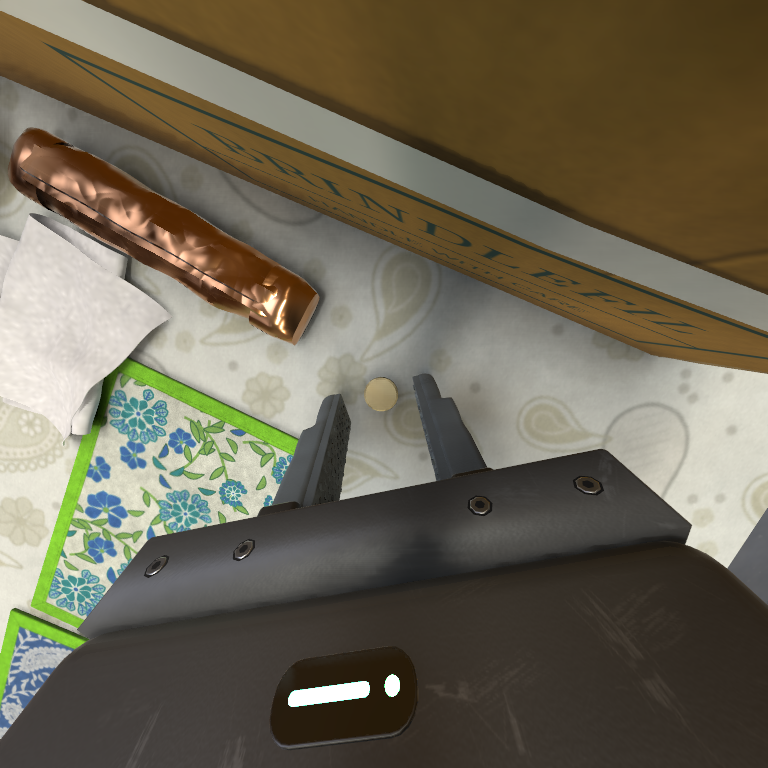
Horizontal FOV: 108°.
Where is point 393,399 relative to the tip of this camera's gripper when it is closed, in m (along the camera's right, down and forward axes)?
(0.007, 0.000, 0.012)

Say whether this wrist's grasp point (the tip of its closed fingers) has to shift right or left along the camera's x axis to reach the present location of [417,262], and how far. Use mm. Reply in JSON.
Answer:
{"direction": "right", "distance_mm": 21}

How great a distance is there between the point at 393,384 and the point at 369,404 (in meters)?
0.019

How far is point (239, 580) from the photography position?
0.054 m

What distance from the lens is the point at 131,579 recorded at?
6.0 centimetres

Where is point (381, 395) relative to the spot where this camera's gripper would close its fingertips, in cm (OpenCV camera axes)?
(0.0, -0.2, 1.2)

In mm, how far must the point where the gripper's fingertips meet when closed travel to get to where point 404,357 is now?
32

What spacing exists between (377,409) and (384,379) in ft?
0.061

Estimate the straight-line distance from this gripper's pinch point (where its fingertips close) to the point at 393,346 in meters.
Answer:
0.035

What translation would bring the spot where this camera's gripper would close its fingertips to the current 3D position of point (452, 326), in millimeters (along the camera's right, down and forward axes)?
(42, -42, 10)

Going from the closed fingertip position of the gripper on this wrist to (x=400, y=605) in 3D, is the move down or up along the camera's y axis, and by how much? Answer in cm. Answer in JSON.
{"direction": "down", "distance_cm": 2.5}

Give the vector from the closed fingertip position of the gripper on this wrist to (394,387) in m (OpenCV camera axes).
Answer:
(0.008, -0.007, 0.011)

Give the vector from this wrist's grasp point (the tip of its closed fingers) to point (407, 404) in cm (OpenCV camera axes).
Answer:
(1.6, 0.4, 1.8)

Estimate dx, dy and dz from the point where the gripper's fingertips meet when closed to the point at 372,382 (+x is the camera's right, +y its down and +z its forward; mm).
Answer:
(-5, -10, 11)

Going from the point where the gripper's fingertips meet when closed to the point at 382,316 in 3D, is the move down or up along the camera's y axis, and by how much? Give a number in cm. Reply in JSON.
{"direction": "up", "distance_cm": 4.8}

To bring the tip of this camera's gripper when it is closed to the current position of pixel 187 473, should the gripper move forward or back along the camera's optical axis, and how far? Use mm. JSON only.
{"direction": "forward", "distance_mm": 30}

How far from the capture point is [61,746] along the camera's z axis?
3.8cm

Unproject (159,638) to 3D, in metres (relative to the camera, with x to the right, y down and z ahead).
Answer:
(-0.038, 0.043, 0.047)

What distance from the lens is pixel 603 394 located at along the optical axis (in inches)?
6.43

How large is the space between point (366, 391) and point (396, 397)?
0.059 feet
